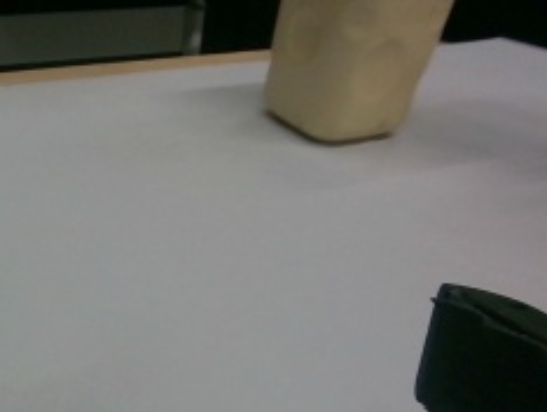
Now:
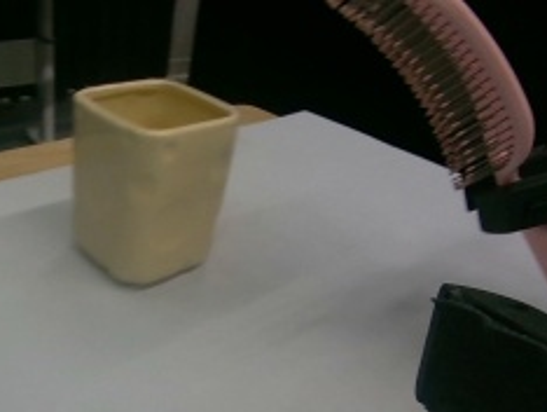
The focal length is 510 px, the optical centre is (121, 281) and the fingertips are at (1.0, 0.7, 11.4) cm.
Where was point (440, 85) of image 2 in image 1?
out of view
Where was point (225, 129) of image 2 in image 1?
out of view
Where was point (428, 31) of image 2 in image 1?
out of view
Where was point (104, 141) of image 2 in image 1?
out of view
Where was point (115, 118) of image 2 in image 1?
out of view
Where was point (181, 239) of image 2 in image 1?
[386, 91]
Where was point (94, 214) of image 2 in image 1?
[292, 70]
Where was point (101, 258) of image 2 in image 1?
[293, 119]
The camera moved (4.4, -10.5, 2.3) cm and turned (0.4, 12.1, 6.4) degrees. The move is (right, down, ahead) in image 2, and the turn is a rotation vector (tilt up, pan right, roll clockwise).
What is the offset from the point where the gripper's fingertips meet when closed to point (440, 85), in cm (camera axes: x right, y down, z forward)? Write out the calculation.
In image 1: out of view, so can't triangulate
Estimated depth ~ 22.8 cm
Right of the camera ~ 14.4 cm
Down from the camera ~ -8.9 cm
From the fingertips = (right, down, depth) - fingertips = (14.4, -8.9, 22.8) - (1.0, 0.7, 11.4) = (13.4, -9.6, 11.4) cm
Would the fingertips close on that exact spot? no
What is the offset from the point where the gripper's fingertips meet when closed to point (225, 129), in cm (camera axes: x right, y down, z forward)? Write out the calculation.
In image 1: out of view, so can't triangulate
Estimated depth ~ 30.1 cm
Right of the camera = (x - centre x) * depth / focal length = (225 - 121) * 30.1 / 510 = 6.1 cm
Down from the camera = (y - centre y) * depth / focal length = (129 - 281) * 30.1 / 510 = -9.0 cm
From the fingertips = (right, down, depth) - fingertips = (6.1, -9.0, 30.1) - (1.0, 0.7, 11.4) = (5.1, -9.7, 18.7) cm
Would the fingertips close on that exact spot? no
